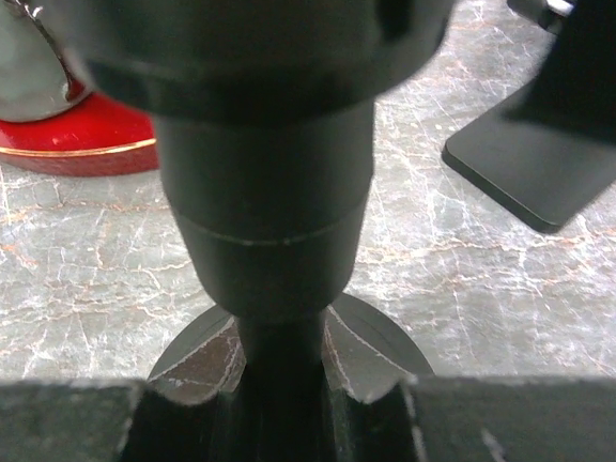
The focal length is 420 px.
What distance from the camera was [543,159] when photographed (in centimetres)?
21.4

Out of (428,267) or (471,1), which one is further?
(471,1)

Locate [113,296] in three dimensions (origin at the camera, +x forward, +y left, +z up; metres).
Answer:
(0.190, 0.090, -0.031)

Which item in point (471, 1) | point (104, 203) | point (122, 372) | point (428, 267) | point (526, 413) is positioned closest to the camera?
point (526, 413)

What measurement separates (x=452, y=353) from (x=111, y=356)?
0.143m

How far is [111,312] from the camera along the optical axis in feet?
0.608

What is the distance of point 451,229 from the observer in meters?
0.202

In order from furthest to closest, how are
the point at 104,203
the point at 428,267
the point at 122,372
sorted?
1. the point at 104,203
2. the point at 428,267
3. the point at 122,372

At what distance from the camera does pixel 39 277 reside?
7.75 inches

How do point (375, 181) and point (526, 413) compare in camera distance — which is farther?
point (375, 181)

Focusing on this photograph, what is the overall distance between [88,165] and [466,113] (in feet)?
0.691

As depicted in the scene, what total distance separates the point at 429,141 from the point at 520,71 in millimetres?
86

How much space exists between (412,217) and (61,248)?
0.176m

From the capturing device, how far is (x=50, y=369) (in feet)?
0.565

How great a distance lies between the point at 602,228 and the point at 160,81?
8.74 inches

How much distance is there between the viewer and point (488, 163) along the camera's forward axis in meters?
0.215

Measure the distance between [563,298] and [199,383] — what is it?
0.169 metres

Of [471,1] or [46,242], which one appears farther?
[471,1]

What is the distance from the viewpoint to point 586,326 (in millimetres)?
174

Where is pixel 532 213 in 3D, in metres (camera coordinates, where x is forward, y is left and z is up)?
(0.198, -0.104, 0.008)

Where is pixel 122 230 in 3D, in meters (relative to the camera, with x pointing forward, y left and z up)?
(0.210, 0.095, 0.000)

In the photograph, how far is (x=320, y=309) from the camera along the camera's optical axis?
7.2 cm

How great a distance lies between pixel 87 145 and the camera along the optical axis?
0.780 feet
